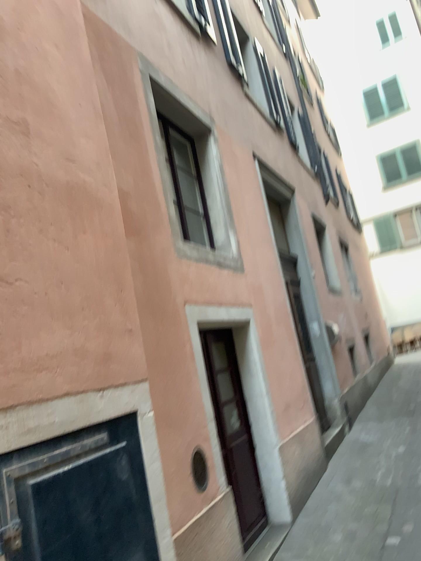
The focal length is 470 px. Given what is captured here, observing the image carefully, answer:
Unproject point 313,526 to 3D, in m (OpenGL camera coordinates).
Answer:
(0.79, -1.90, -3.62)

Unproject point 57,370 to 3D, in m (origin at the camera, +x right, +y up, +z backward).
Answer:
(-0.54, -0.32, -1.66)

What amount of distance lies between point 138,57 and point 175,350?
2.06 metres

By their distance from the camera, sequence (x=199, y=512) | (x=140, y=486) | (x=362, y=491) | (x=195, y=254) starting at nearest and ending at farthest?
1. (x=140, y=486)
2. (x=199, y=512)
3. (x=195, y=254)
4. (x=362, y=491)

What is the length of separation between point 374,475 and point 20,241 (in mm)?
4007

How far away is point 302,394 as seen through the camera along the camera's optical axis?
487 cm

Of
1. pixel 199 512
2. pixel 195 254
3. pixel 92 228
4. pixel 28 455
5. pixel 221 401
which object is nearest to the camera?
pixel 28 455

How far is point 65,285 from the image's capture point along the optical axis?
1.81 m

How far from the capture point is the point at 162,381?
2.51 metres

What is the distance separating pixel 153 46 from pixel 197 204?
1.27 metres

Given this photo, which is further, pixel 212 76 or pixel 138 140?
pixel 212 76

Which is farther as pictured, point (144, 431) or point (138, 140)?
point (138, 140)

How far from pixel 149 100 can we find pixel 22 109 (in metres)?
1.57

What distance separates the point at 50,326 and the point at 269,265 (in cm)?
343

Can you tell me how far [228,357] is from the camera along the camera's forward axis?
4.13 m

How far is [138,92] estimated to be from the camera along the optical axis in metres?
3.12

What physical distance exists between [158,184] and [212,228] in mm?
1129

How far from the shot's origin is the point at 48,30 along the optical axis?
216 cm

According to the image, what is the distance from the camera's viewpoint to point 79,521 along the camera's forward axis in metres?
1.58

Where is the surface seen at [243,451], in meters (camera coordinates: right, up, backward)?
(0.26, -1.39, -3.79)

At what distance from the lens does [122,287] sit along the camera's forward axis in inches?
84.6

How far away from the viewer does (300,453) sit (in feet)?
14.0

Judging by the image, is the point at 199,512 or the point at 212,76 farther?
the point at 212,76
